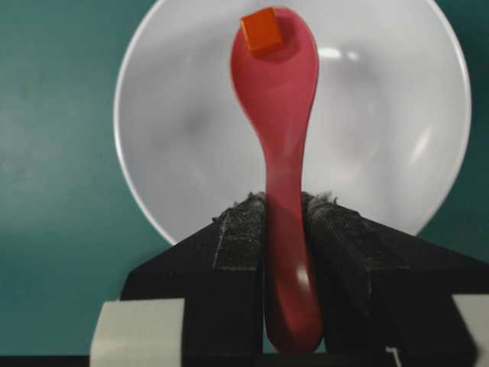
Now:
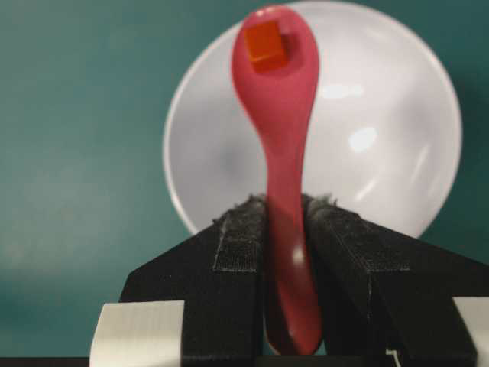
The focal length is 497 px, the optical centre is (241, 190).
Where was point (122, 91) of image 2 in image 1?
[67, 23]
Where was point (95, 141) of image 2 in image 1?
[36, 83]
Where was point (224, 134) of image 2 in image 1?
[187, 93]
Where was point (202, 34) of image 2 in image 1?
out of view
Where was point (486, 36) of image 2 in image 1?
out of view
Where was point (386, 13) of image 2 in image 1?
out of view
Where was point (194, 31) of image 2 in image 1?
out of view
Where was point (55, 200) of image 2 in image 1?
out of view
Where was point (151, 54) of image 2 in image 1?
out of view
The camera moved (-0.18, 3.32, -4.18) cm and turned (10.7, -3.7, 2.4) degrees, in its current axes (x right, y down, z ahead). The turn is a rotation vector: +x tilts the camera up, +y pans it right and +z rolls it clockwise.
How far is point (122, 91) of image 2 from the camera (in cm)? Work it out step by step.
Match in image 1: (67, 23)
Lens distortion: small
With the camera's turn undone = (67, 23) rotated by (-10.7, 3.7, -2.4) degrees = (104, 130)
Shift in y = 130 − 91 = 39 px
Pixels from centre = 130 − 190 = -60 px
Depth = (focal length × move down − pixels from centre × move ahead) ÷ shift = (497 × 3.32 − (-60) × (-4.18)) ÷ 39 = (1650.04 − 250.8) ÷ 39 = 1399.24 ÷ 39 = 35.9 cm
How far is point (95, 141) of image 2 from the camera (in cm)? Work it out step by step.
Match in image 1: (36, 83)
Lens distortion: small
With the camera's turn undone = (36, 83) rotated by (-10.7, 3.7, -2.4) degrees = (74, 186)
Shift in y = 186 − 141 = 45 px
Pixels from centre = 186 − 190 = -4 px
Depth = (focal length × move down − pixels from centre × move ahead) ÷ shift = (497 × 3.32 − (-4) × (-4.18)) ÷ 45 = (1650.04 − 16.72) ÷ 45 = 1633.32 ÷ 45 = 36.3 cm
